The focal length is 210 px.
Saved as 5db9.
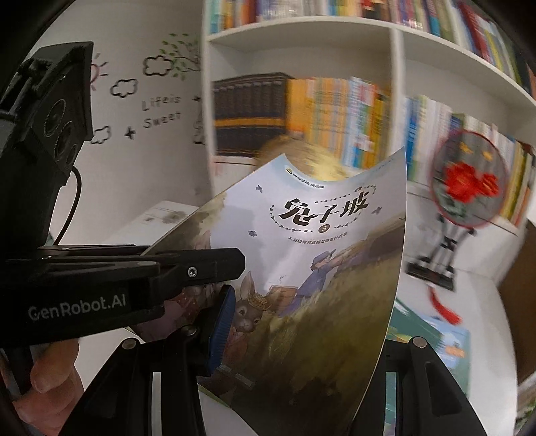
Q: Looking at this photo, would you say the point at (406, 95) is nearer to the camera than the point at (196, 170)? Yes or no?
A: yes
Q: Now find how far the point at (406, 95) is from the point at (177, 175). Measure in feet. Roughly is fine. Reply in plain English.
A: Straight line: 6 feet.
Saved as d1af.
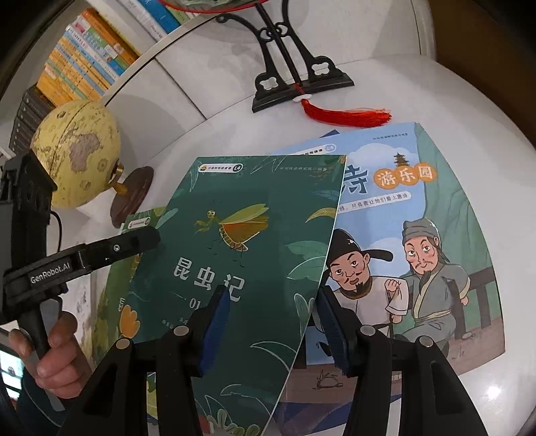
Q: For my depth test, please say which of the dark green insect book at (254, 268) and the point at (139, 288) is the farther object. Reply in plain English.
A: The point at (139, 288) is more distant.
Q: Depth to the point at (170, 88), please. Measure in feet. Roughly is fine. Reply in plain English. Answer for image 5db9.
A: Around 4 feet.
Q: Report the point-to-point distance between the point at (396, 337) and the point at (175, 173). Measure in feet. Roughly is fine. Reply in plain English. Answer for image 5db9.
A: Approximately 7 feet.
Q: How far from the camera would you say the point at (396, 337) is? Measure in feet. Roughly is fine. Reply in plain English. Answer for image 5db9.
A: The camera is 1 foot from the point at (396, 337).
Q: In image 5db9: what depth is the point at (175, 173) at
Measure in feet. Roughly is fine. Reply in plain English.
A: Estimated at 6 feet.
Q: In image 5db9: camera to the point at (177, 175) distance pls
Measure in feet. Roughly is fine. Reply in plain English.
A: It's about 6 feet away.
